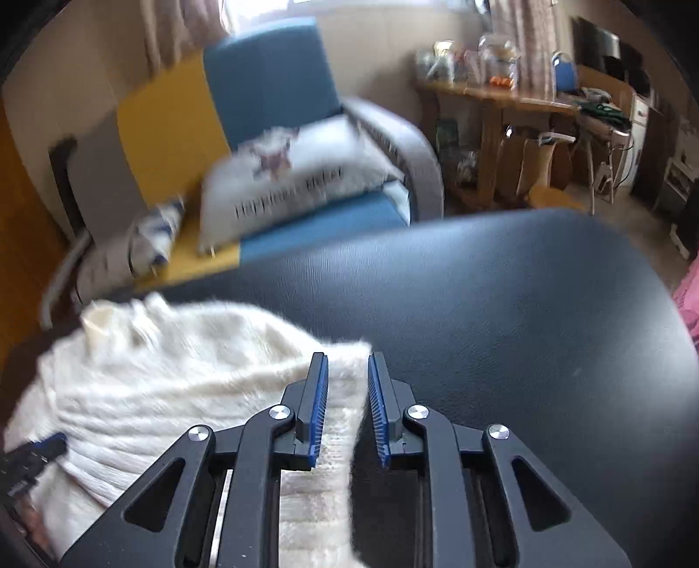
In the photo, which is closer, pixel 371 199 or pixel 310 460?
pixel 310 460

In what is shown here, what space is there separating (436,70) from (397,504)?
1.178m

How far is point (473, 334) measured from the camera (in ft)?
0.498

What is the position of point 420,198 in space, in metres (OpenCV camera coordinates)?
(0.136, -0.169, 0.450)

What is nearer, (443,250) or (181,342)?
(181,342)

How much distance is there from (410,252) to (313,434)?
0.549 feet

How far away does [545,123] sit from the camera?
2.214ft

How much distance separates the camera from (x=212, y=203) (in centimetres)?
60.7

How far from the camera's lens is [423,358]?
0.149 metres

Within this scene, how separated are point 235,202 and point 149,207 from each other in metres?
0.486

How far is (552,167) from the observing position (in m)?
0.735

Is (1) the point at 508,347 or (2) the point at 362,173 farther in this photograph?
(2) the point at 362,173

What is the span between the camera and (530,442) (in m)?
0.101

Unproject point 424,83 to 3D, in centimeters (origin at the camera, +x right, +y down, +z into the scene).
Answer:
(31.4, -82.3, 78.7)

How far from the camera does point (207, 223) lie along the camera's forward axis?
607 mm

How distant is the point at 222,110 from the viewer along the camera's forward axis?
0.631m

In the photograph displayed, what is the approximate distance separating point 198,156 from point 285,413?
914 millimetres

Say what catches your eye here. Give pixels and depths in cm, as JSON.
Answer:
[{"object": "cluttered wooden table", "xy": [503, 100], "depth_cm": 52.0}]
